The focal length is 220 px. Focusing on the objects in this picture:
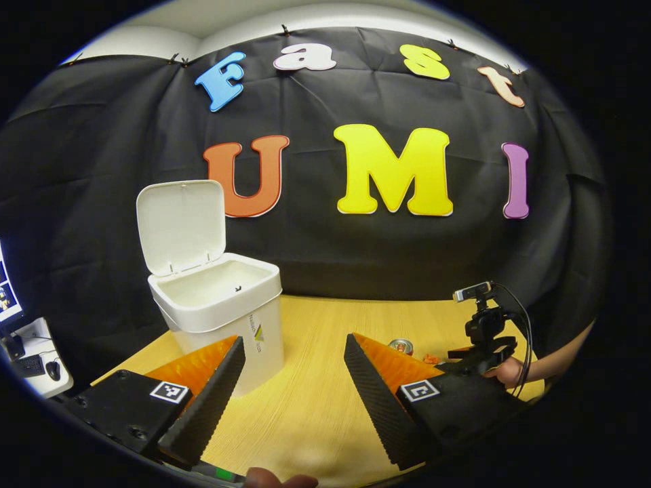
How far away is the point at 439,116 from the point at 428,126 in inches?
2.54

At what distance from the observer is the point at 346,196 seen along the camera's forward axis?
2.042 feet

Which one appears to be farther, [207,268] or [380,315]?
[380,315]

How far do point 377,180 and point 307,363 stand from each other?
0.58m

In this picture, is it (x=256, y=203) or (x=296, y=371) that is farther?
(x=256, y=203)

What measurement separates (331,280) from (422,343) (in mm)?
375

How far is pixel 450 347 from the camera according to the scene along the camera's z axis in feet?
1.44

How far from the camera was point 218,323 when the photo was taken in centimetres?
25.8

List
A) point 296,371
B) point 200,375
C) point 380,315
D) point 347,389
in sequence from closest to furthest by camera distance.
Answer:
1. point 200,375
2. point 347,389
3. point 296,371
4. point 380,315

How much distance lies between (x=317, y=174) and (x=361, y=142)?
0.573 feet

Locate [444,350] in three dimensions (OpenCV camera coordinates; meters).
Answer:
(0.315, 0.300, 0.430)

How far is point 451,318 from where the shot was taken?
58.5cm

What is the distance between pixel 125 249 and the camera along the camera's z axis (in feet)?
1.86

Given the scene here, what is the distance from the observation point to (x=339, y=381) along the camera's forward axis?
1.279 feet

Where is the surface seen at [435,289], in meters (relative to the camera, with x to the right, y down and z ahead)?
(0.386, 0.174, 0.668)

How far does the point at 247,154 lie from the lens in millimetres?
633

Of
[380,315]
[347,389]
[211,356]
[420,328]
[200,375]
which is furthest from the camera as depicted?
[380,315]

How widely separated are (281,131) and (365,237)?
0.47m

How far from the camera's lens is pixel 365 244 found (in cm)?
65.0

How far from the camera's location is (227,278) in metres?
0.47

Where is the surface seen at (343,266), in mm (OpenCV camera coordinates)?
(58, 82, 685)

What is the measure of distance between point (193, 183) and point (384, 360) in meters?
0.44

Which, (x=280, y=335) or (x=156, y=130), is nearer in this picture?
(x=280, y=335)
